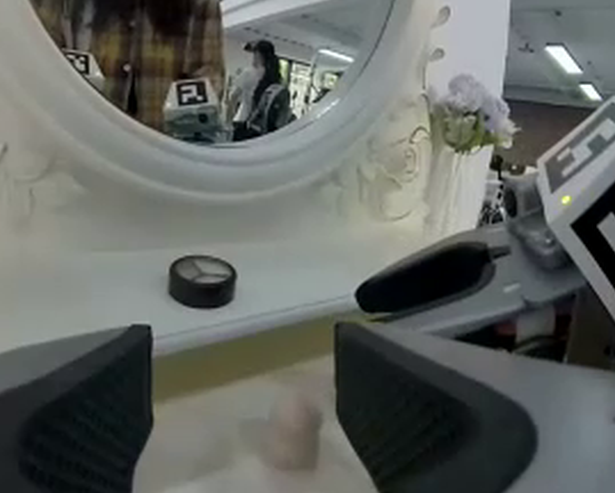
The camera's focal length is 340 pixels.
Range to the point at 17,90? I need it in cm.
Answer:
16.3 cm.
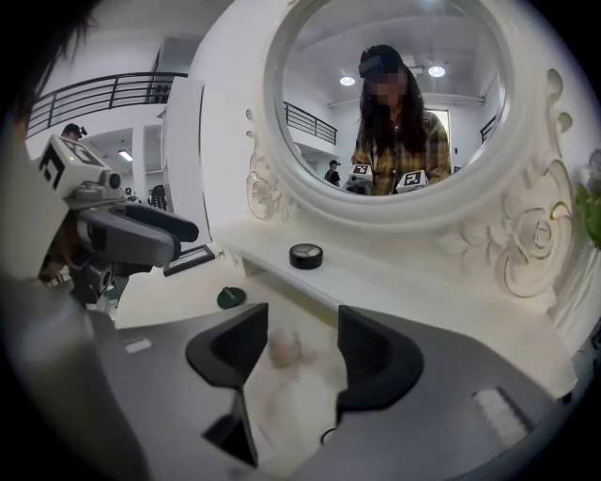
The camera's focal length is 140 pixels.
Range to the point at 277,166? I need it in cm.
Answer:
28.1 cm.
